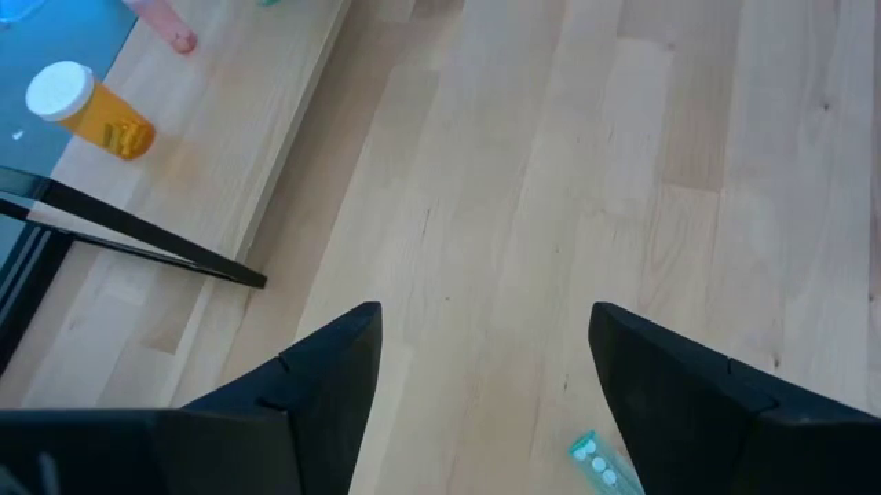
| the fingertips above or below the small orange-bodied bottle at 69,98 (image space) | below |
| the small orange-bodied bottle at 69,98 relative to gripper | 26.7 cm left, then 5.2 cm up, then 22.1 cm forward |
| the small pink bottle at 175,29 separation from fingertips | 41.1 cm |
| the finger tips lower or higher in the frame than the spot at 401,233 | lower |
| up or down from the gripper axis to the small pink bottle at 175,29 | up |
